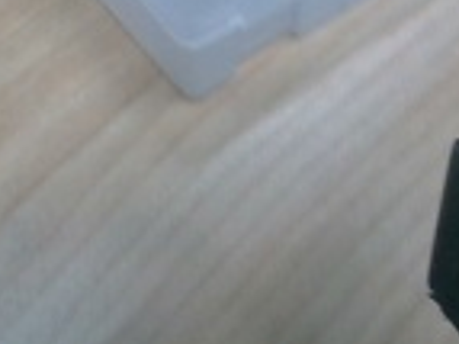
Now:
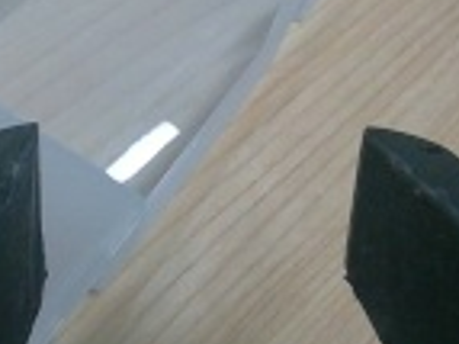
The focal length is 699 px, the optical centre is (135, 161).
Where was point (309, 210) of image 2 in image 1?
out of view
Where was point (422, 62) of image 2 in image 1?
out of view
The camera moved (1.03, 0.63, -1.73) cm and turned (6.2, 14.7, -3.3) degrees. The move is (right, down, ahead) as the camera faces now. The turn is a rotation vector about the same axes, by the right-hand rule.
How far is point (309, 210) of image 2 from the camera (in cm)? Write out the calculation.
Match in image 1: out of view, so can't triangulate
Depth by eye ≈ 17.0 cm
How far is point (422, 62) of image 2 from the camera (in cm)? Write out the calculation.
Match in image 1: out of view, so can't triangulate
Depth by eye ≈ 20.6 cm
